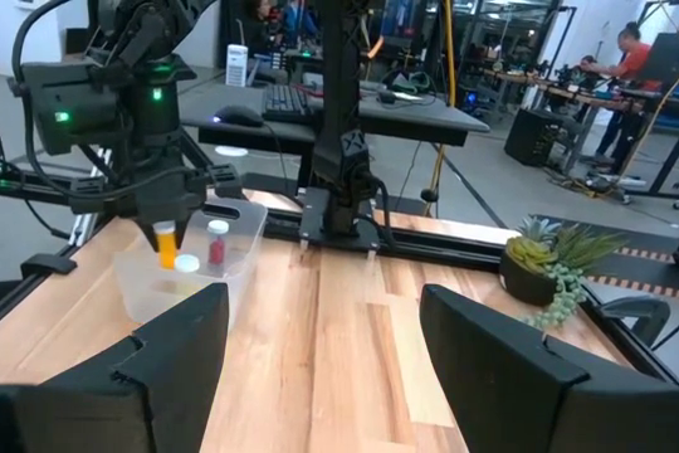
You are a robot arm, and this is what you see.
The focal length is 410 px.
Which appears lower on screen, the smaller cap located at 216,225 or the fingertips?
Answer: In the image, the fingertips appear lower than the smaller cap located at 216,225.
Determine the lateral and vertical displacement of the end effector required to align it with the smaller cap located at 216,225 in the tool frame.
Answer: To center the smaller cap located at 216,225 on the tool axis, the gripper moves 11.2 centimetres left and 13.0 centimetres down.
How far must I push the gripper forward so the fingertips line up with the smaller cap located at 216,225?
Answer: The fingertips would draw level with the smaller cap located at 216,225 after a forward move of 40.9 centimetres.
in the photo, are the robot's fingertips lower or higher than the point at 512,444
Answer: The robot's fingertips are higher in the photo.
